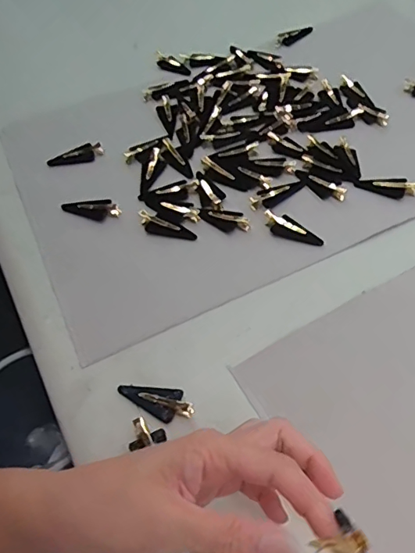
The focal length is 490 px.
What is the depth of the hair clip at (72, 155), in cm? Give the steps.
Edges: (49, 167), (101, 145)
Actual span ≈ 6.3 cm
Span in pixels = sqrt((101 - 49)^2 + (167 - 145)^2) = 56 px
Depth = focal length * actual span / span in pixels = 490 * 6.3 / 56 = 55.1 cm
